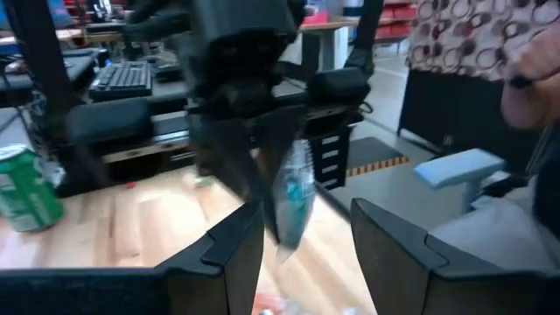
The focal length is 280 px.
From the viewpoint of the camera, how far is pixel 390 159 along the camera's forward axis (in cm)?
221.3

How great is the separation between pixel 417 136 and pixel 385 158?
0.485m

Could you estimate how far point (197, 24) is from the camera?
0.494ft

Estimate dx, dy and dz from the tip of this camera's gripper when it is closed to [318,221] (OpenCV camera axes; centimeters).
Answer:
(4.3, 7.2, 30.8)

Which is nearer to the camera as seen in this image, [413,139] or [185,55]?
[185,55]

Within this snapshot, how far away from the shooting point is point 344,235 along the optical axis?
39.0 centimetres

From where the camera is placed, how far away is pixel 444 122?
7.180 ft

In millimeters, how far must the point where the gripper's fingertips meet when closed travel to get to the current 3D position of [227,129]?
76

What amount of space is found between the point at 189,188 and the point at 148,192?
72 millimetres

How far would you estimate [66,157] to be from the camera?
0.476 m

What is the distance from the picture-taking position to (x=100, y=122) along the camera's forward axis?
139 mm

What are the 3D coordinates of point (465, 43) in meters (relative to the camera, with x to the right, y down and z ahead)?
(1.230, -0.784, 1.882)

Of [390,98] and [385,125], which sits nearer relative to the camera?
[385,125]

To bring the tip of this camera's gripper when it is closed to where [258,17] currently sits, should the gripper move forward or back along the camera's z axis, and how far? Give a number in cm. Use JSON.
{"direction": "forward", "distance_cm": 2.8}

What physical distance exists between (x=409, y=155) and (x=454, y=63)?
731 mm

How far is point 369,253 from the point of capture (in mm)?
87

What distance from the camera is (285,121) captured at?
176 mm

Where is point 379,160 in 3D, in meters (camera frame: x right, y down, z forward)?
(0.753, 0.003, 2.204)

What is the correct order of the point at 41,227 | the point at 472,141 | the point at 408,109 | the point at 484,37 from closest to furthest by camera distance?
the point at 41,227 < the point at 484,37 < the point at 472,141 < the point at 408,109

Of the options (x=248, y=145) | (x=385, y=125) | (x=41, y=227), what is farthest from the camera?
(x=385, y=125)

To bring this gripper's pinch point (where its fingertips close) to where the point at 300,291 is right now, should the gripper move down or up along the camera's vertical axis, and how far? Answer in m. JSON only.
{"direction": "down", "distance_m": 0.129}

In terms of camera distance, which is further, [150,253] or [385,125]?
[385,125]

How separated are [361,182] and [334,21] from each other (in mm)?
1114

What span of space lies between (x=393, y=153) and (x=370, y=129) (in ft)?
1.598

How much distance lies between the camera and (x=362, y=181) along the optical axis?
195.3 cm

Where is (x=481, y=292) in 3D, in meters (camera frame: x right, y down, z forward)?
(0.032, 0.022, 0.046)

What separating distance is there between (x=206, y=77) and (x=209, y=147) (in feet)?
0.146
